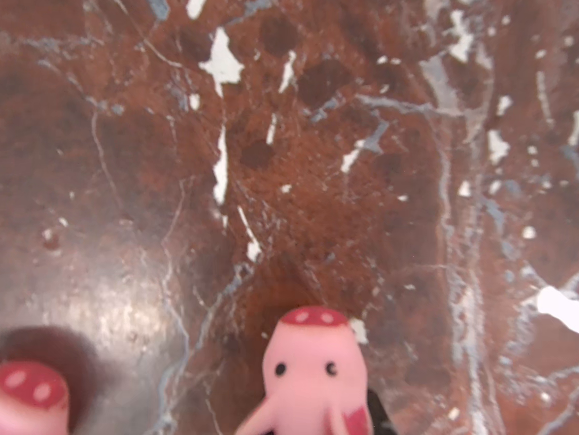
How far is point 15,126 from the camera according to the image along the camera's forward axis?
8.9 centimetres

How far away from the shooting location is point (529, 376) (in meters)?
0.118

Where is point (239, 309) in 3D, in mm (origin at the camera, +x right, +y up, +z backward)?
(-14, -25, -103)

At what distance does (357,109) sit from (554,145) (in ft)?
0.212

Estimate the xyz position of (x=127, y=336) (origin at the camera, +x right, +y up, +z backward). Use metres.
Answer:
(-0.045, -0.031, -0.102)

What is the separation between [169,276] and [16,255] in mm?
37

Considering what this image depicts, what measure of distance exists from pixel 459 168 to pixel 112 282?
0.103 meters

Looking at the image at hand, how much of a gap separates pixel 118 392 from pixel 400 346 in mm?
85

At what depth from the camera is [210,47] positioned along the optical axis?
89mm

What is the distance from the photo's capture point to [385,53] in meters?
0.093

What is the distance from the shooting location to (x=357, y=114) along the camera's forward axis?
9.5 cm

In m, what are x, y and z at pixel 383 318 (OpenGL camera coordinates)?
(0.030, -0.030, -0.108)

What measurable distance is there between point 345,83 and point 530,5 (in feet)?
0.193

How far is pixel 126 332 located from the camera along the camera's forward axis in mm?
102

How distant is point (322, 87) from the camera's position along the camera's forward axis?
0.093 meters

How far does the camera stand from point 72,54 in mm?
87

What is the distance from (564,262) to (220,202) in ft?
0.373

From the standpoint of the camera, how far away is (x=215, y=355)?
0.346 feet
